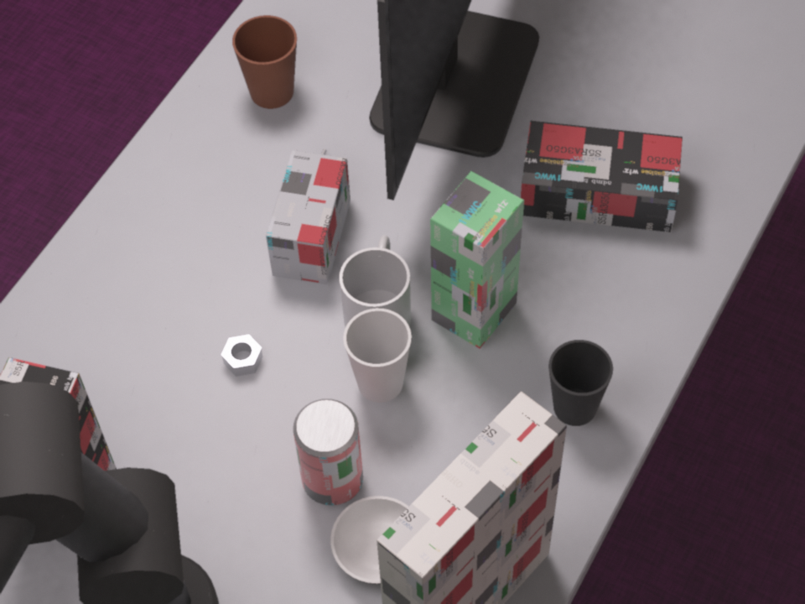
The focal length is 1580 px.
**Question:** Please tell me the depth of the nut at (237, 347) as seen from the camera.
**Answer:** approx. 1.77 m

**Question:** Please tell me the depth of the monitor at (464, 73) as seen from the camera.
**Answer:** approx. 1.98 m

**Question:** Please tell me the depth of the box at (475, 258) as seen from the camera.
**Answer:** approx. 1.63 m

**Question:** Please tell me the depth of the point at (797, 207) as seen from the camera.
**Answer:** approx. 2.71 m

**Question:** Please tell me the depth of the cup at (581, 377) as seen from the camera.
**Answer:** approx. 1.72 m

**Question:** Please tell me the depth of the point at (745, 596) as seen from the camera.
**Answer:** approx. 2.33 m

